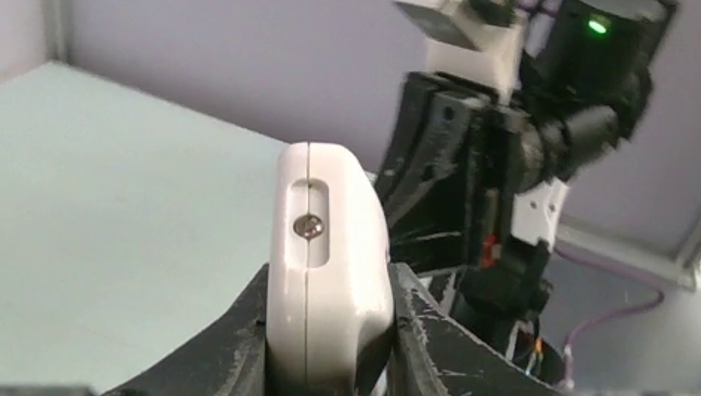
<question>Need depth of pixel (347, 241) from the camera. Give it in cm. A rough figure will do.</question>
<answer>Roughly 10 cm</answer>
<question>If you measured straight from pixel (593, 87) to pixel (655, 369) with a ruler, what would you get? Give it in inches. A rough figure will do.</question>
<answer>Roughly 19 in</answer>
